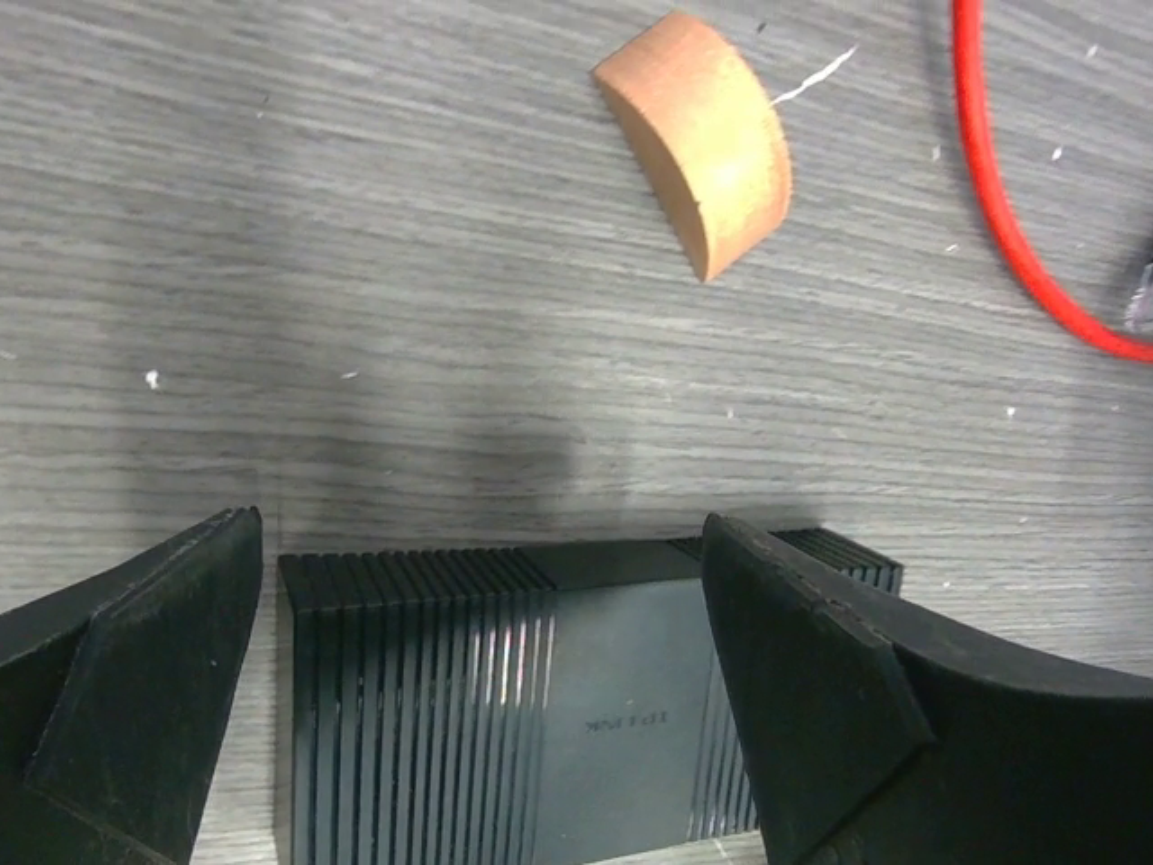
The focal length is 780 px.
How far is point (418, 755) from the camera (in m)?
0.149
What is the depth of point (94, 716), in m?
0.088
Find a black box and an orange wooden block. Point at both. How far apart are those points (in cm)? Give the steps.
Black box: pixel (507, 734), depth ≈ 15.4 cm
Orange wooden block: pixel (687, 98), depth ≈ 15.5 cm
Gap in the image plane ≈ 13.2 cm
Depth gap = 15.5 - 15.4 = 0.1 cm
Distance = √(gap in the image plane² + depth gap²) = √(13.2² + 0.1²) = 13.2 cm
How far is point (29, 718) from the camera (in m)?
0.076
